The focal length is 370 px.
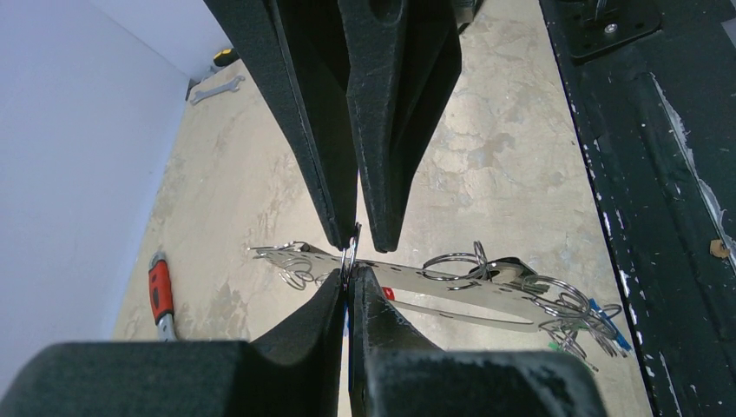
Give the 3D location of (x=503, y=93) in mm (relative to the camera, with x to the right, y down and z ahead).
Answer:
(133, -121, 379)

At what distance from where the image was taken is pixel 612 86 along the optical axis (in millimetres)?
317

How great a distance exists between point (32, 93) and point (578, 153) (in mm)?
808

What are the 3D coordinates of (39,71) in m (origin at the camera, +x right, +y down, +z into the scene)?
(-0.565, -0.237, 0.624)

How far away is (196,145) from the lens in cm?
70.9

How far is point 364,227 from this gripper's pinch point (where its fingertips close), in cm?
25.8

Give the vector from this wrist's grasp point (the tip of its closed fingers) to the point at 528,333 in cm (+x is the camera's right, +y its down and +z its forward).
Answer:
(12.6, 6.9, 13.6)

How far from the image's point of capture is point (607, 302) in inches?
10.28

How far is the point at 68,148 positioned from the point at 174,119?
8.98 inches

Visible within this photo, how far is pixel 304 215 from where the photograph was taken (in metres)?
0.465

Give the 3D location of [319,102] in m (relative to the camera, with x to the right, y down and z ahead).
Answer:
(-0.017, -0.033, 0.114)

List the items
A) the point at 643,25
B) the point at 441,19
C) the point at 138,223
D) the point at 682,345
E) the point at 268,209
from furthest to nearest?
the point at 138,223 → the point at 268,209 → the point at 643,25 → the point at 682,345 → the point at 441,19

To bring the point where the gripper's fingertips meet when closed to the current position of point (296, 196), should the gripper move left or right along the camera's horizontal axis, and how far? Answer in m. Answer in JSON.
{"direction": "left", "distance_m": 0.093}

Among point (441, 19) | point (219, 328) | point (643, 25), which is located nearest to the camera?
point (441, 19)

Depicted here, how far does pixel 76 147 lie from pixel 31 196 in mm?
114

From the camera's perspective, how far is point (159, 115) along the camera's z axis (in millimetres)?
797

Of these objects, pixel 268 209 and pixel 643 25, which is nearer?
pixel 643 25

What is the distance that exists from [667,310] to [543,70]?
239mm

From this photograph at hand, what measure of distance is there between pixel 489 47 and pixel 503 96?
7.6cm

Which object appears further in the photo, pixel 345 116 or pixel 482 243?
pixel 482 243

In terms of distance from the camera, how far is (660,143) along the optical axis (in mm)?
279

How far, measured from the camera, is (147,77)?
2.601ft

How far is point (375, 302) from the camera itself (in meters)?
0.112

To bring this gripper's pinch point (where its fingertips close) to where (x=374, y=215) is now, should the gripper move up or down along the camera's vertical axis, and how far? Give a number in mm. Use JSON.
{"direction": "up", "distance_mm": 23}

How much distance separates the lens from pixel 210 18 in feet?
2.460

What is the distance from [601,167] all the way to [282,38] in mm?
288

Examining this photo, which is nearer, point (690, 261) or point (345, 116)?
point (345, 116)
